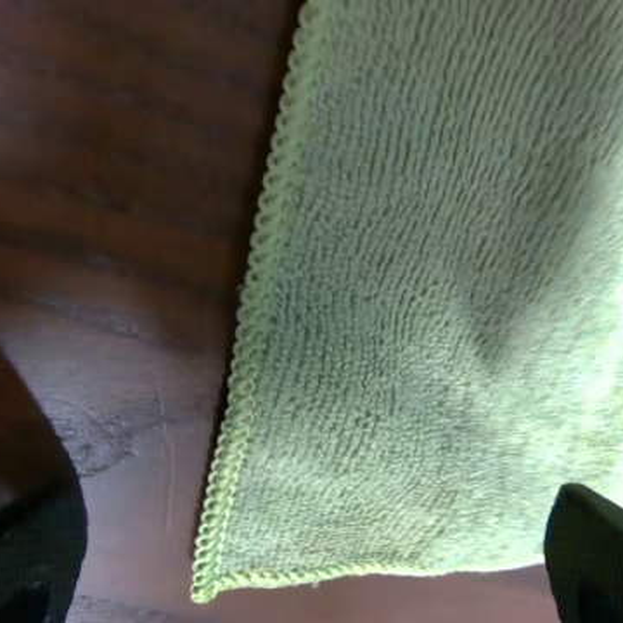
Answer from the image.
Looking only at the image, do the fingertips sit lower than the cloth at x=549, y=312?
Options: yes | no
yes
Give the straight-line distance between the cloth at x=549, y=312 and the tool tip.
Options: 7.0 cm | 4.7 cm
7.0 cm
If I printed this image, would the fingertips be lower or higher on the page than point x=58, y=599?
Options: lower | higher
higher
